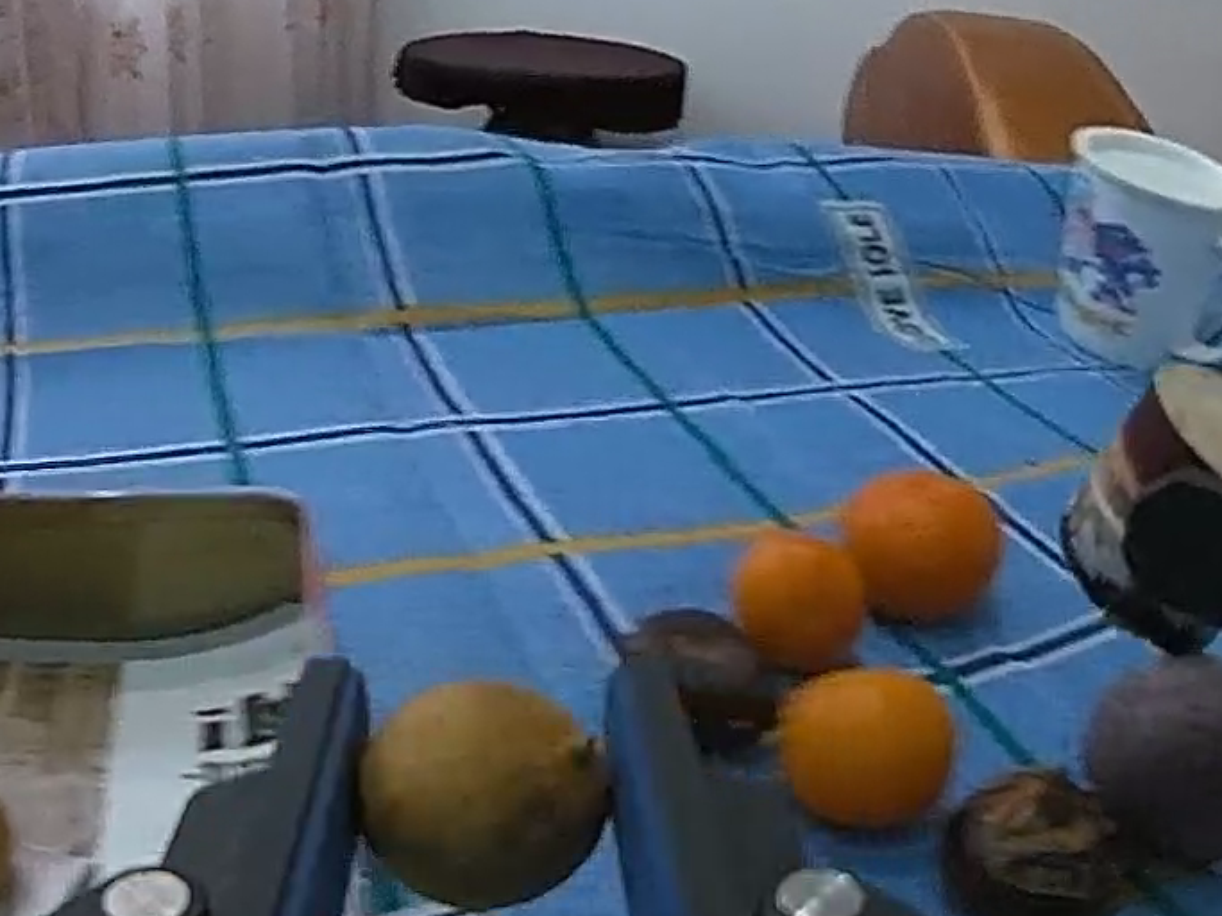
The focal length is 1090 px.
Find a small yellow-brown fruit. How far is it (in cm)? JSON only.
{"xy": [480, 797], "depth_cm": 10.1}
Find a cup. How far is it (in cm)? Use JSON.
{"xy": [1165, 279], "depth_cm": 43.6}
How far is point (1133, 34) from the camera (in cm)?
217.4
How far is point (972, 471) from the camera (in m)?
0.359
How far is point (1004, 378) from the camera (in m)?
0.440
